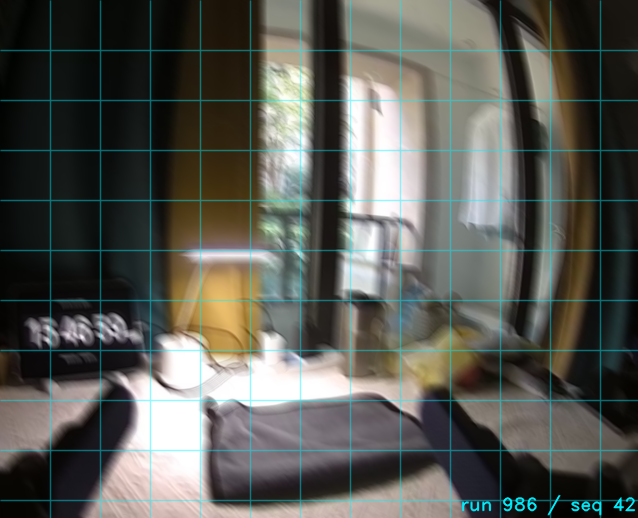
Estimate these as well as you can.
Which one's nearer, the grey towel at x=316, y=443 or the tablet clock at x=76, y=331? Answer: the grey towel
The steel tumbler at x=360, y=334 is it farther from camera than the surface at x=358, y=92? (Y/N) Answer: N
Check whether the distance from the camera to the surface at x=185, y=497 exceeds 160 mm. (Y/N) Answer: Y
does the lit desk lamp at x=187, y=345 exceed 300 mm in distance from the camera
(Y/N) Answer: Y
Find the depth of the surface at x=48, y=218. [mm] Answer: roughly 501 mm
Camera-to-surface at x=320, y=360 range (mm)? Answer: roughly 673 mm
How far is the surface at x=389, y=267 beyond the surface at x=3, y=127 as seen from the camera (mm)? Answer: roughly 2236 mm
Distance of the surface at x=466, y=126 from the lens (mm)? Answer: roughly 2483 mm
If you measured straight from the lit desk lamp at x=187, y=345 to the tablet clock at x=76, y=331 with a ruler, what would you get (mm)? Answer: roughly 214 mm
